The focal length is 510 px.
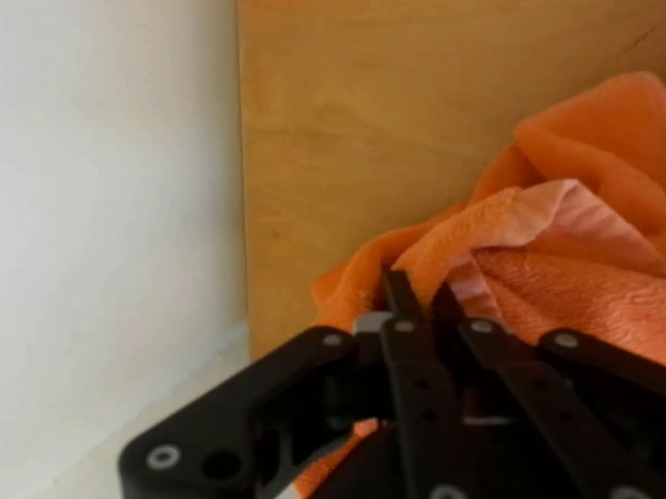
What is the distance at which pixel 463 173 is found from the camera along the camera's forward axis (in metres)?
0.349

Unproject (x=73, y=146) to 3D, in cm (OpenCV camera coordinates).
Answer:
(-20.2, -8.0, 39.1)

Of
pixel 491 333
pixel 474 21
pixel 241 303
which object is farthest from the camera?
pixel 241 303

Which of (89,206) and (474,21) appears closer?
(474,21)

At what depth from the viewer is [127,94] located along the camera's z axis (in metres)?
0.411

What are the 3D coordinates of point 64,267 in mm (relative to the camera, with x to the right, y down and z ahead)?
(-221, 15, 414)

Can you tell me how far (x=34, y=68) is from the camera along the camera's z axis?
354 millimetres

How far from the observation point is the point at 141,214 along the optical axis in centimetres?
45.7

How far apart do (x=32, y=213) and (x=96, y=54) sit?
0.130m

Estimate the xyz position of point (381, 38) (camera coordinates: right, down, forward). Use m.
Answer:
(0.033, -0.142, 0.344)

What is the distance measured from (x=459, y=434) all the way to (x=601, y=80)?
0.271 metres

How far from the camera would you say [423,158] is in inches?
14.20

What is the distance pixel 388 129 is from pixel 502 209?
21.5 centimetres

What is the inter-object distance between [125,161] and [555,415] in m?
0.415

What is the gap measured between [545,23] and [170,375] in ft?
1.579

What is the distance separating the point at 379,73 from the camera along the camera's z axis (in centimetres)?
35.5

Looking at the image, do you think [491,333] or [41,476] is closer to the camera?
[491,333]

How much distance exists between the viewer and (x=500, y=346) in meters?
0.119

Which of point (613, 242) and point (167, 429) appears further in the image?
point (613, 242)

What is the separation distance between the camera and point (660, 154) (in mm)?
223

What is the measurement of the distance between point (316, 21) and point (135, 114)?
0.171 meters

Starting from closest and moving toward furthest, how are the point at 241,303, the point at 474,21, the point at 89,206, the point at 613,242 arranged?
the point at 613,242
the point at 474,21
the point at 89,206
the point at 241,303

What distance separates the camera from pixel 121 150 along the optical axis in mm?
422
